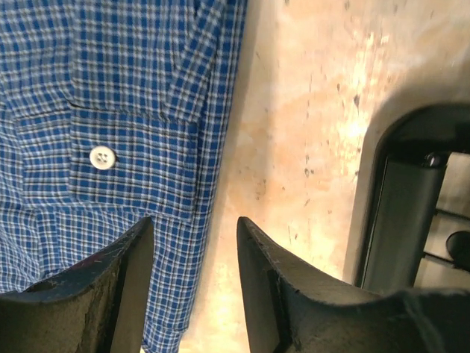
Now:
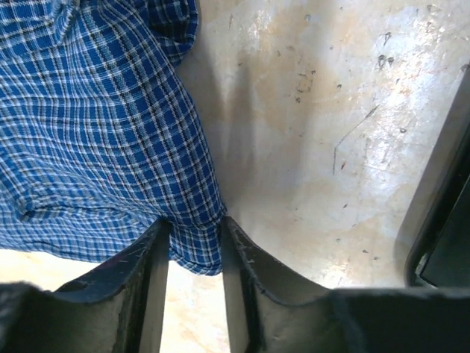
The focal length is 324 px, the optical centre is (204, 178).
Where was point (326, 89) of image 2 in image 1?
[275, 190]
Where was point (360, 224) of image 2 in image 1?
hidden
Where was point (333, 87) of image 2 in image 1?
[280, 189]
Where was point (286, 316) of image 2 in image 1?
on the gripper
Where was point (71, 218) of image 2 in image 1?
hidden
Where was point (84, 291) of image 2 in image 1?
on the gripper
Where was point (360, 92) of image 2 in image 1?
[297, 191]
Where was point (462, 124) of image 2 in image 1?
[365, 205]
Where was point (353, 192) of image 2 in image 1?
[306, 253]
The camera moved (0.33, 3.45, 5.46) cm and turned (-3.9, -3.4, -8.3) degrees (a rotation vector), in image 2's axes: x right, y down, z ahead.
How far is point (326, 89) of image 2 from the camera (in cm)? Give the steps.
Match in image 1: (275, 190)
Lens distortion: small
Corrected for the turn = (275, 190) rotated by (3.9, 3.4, 8.3) degrees = (294, 180)
Parallax in y = 180 - 89 = 91 px
Pixels from centre = 180 - 178 = 2 px
Depth = (focal length · move down - pixels from centre · move ahead) / parallax = (324 · 3.45 - 2 · 5.46) / 91 = (1117.8 - 10.92) / 91 = 1106.88 / 91 = 12.2 cm
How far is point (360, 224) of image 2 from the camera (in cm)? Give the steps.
Match in image 1: hidden, so can't triangulate
Depth by eye ≈ 13.9 cm
